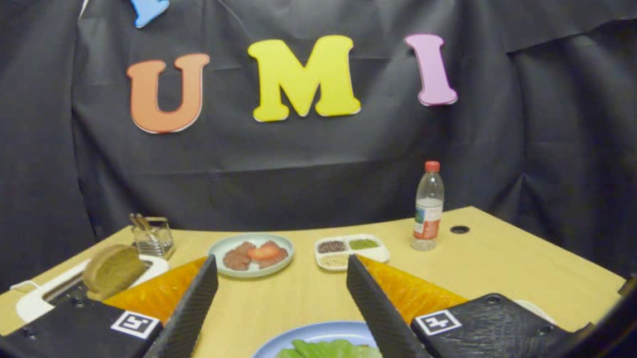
Q1. Could you estimate how far point (202, 99) is from the camera?
A1. Depth: 0.809 m.

Q2. Could you estimate how far point (241, 35) is from the camera?
A2. Depth: 0.774 m.

Q3. Could you estimate how far point (315, 180) is from the camera?
A3. Depth: 0.901 m.

Q4. Could you estimate how far point (429, 176) is from the camera?
A4. Depth: 0.565 m.

